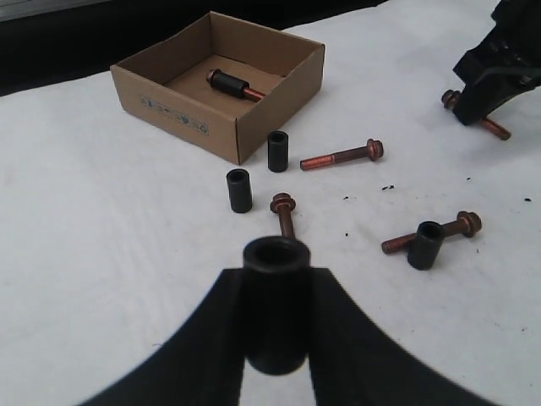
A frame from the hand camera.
Q1. To slide the cardboard box located at (164,89) to the horizontal centre of the photo, which way should it move, left or right?
A1. right

Q2. Could the gripper sweep through the whole left half of the photo and hit the part of the cardboard box located at (164,89)?
A2. yes

Q3. If you read the photo like a line of Hebrew text, does the white cloth located at (121,230) come before or after the middle?
A3. after

